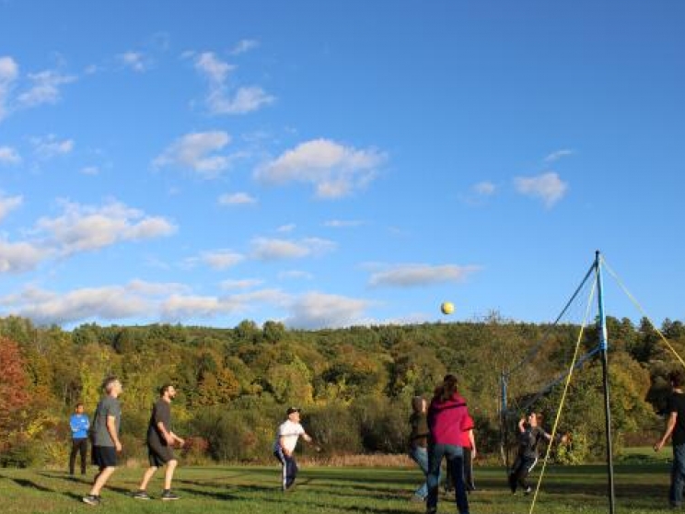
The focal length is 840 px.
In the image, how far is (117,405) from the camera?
1465cm

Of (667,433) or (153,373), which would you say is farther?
(153,373)

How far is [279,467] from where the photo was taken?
129 ft

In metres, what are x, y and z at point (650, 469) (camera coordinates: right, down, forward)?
(10.18, 7.02, 27.75)

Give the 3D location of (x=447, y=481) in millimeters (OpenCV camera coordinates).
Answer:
(2128, 4526, 16996)

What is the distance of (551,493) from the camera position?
57.4ft

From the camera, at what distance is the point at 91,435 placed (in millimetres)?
14837

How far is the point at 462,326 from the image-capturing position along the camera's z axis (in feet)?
189

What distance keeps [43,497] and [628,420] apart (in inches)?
1919

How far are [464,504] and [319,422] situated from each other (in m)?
49.3

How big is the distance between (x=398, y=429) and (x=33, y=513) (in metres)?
46.8

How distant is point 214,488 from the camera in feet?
61.5

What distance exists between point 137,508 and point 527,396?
1440 inches

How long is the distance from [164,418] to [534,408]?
3531 centimetres

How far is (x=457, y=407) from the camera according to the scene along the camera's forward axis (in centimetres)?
1246

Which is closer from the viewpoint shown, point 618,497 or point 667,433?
point 667,433

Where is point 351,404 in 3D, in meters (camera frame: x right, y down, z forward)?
(0.66, 11.14, 63.55)

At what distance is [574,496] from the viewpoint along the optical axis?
1654 cm

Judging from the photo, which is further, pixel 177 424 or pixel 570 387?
pixel 177 424

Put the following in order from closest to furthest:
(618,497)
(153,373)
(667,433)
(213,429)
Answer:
(667,433)
(618,497)
(213,429)
(153,373)

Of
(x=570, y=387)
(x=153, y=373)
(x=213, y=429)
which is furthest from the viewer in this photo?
(x=153, y=373)

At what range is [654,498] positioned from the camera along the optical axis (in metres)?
15.7

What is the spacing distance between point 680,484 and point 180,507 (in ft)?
26.9
